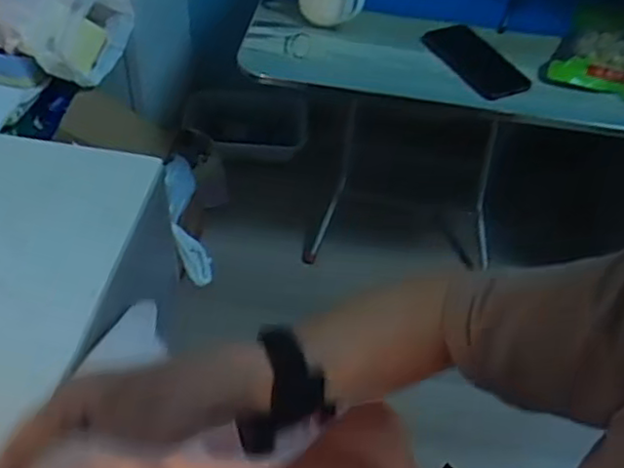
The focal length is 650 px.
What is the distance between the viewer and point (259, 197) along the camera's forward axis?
66.62 inches

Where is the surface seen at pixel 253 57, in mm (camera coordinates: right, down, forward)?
(-78, -235, 870)

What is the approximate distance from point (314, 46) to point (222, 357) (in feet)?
1.968

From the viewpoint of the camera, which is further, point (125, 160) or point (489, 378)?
point (125, 160)

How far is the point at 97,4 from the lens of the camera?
3.486 ft

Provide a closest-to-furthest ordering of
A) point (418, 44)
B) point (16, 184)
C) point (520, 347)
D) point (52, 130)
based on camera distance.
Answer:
point (520, 347) < point (16, 184) < point (418, 44) < point (52, 130)

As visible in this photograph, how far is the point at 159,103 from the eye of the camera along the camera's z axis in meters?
1.473

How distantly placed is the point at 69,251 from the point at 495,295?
62.1 cm

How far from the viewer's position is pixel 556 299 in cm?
41.7

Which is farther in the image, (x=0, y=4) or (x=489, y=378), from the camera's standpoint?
(x=0, y=4)

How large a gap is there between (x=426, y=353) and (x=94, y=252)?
0.555 metres

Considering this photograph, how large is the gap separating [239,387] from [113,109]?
2.985 ft

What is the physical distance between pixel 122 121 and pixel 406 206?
0.565 metres

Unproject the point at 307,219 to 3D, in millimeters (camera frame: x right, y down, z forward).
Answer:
(-12, -39, 1783)

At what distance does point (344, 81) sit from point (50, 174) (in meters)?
0.396

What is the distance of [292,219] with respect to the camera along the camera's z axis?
1.769 meters

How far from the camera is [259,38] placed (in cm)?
91.6

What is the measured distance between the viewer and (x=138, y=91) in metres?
1.421

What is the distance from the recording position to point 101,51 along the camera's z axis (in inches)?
43.65

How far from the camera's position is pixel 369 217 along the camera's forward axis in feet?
4.206

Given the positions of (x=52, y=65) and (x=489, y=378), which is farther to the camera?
(x=52, y=65)

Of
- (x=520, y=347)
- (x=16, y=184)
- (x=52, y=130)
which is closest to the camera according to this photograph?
(x=520, y=347)

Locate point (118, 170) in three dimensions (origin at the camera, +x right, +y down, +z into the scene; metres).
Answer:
(-0.248, -0.082, 0.838)
